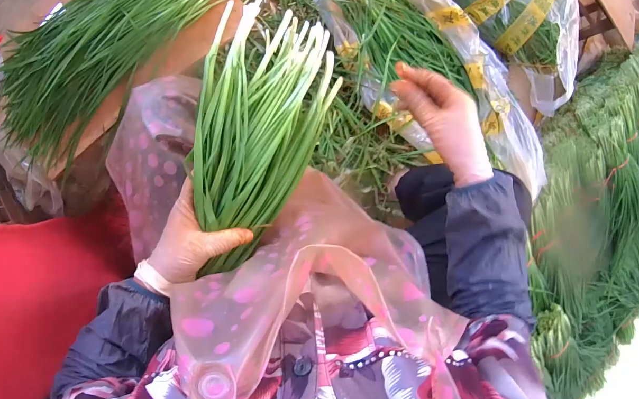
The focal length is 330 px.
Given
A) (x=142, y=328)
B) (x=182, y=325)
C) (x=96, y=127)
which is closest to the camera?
(x=182, y=325)

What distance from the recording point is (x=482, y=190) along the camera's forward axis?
0.976 feet

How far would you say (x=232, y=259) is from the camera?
0.339m

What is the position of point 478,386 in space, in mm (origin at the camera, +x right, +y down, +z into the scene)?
(120, 137, 188)

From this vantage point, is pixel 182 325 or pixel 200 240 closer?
pixel 182 325

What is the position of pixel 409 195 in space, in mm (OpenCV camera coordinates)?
(170, -7, 599)

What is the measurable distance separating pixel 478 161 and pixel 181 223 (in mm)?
299

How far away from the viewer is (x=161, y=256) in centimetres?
29.1

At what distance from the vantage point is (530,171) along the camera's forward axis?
0.537m

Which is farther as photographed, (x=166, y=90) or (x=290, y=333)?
(x=166, y=90)

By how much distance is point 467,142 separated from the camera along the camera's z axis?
29.2 cm

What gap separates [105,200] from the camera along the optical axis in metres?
0.672

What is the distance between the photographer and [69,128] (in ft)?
1.354

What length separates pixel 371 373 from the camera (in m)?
0.197

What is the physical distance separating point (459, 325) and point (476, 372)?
0.192 feet

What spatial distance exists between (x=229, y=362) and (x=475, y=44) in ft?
2.469

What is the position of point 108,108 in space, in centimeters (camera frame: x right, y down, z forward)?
(-33.2, -14.2, 42.1)

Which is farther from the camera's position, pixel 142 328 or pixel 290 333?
pixel 142 328

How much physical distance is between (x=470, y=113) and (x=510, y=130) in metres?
0.383

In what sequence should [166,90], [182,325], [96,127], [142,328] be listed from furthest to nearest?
[96,127], [166,90], [142,328], [182,325]

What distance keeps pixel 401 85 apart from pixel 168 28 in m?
0.358

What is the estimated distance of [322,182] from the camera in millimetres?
449

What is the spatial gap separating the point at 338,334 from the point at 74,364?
0.272 meters
